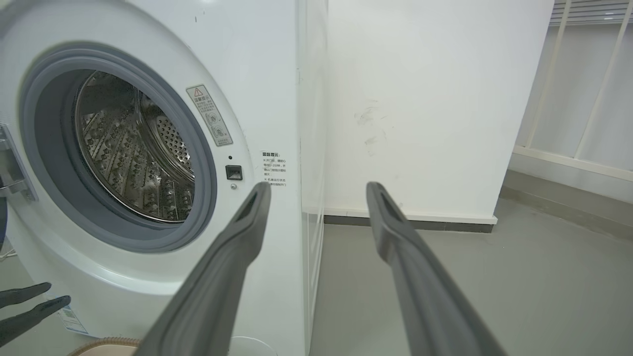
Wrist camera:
Can you tell how far the spot at (576, 69) is from the camera?
=> about 108.6 centimeters
Not the pixel distance, the real one: how far is the spot at (573, 86) from the spot at (576, 69)?
=> about 7.5 centimeters
Between the spot at (339, 315) and the spot at (302, 220), how far is it?
=> about 46.3 centimeters
the depth at the spot at (302, 220)?
=> about 35.6 centimeters
how far between the spot at (376, 202) and the spot at (310, 37)
=> about 31.2 centimeters
